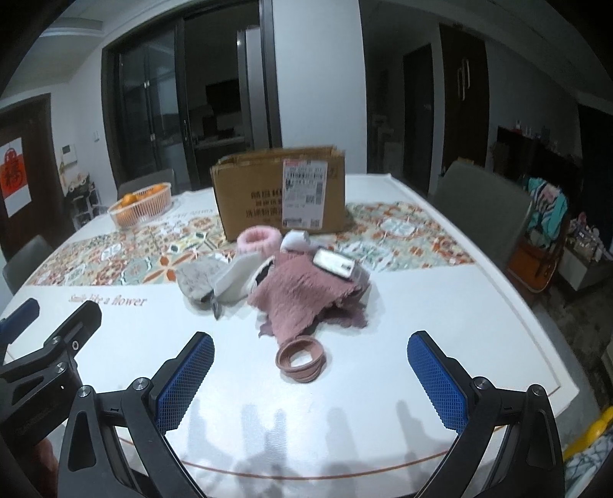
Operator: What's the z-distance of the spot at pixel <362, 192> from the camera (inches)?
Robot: 25.4 in, roughly.
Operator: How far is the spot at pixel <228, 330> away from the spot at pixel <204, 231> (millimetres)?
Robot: Best guess: 313 mm.
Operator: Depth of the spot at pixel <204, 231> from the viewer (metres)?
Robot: 0.498 m, roughly.
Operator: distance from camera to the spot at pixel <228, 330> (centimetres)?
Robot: About 26.5 cm from the camera.
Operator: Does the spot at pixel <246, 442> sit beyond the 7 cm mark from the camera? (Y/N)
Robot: Y
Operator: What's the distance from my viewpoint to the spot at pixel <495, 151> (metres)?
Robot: The spot at pixel <495, 151> sits about 1.812 m away.
